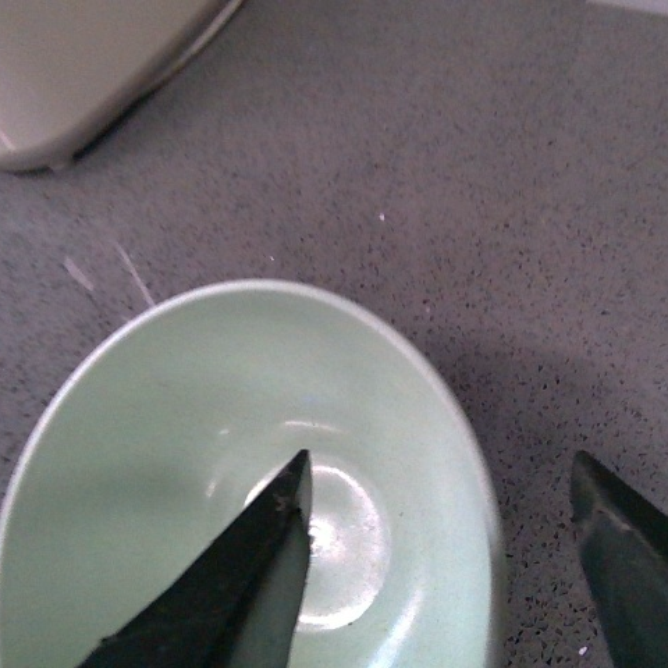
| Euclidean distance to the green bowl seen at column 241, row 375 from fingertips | 9 cm |
